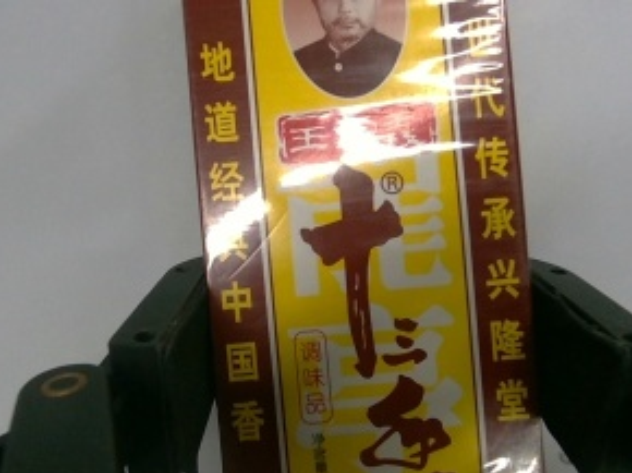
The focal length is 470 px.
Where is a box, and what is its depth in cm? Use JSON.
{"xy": [356, 147], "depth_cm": 7.8}
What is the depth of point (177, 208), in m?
0.113
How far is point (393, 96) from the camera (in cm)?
7.8
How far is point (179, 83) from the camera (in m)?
0.111
